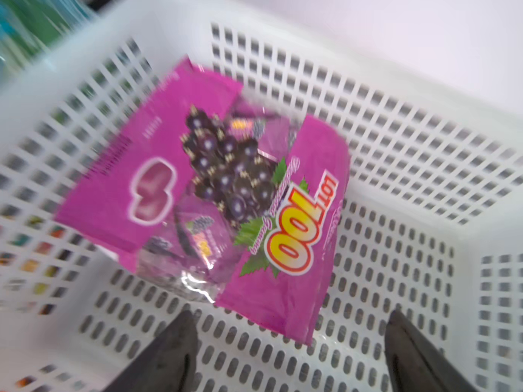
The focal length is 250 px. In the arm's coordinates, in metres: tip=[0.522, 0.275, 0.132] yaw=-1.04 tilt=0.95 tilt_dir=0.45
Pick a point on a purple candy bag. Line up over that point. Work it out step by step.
Purple candy bag: at (198, 181)
Spot straight below the gripper: (279, 328)
Error right in the picture ≈ -0.052 m
Error up in the picture ≈ 0.075 m
Picture right, in the arm's axes = (cos(yaw), sin(yaw)) = (cos(-1.04), sin(-1.04)) = (0.506, -0.862)
Picture up, in the arm's axes = (-sin(yaw), cos(yaw)) = (0.862, 0.506)
Move = error right * picture right + error up * picture up = -0.052 * (0.506, -0.862) + 0.075 * (0.862, 0.506) = (0.038, 0.083) m
New position = tip + move = (0.522, 0.275) + (0.038, 0.083) = (0.560, 0.358) m
Length of the move = sqrt(0.038^2 + 0.083^2) = 0.091 m
Lined up before the move (within 0.02 m)? 0.091 >= 0.02, so no
